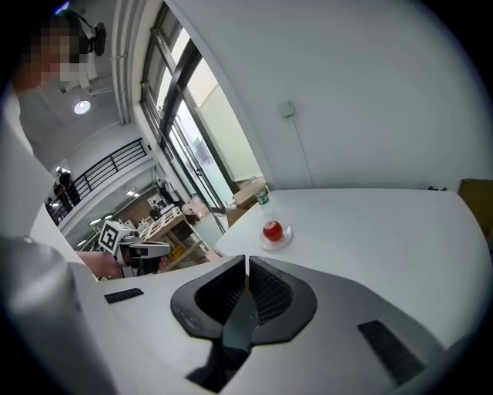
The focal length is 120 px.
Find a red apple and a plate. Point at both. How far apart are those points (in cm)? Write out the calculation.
Red apple: at (273, 229), depth ≈ 42.8 cm
Plate: at (266, 244), depth ≈ 42.9 cm
Difference across the image ≈ 6.6 cm
Depth difference = 42.9 − 42.8 = 0.1 cm
Straight-line distance = √(difference across the image² + depth difference²) = √(6.6² + 0.1²) = 6.6 cm
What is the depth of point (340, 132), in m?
0.440
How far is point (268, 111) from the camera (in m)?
0.609
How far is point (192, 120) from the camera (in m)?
1.428
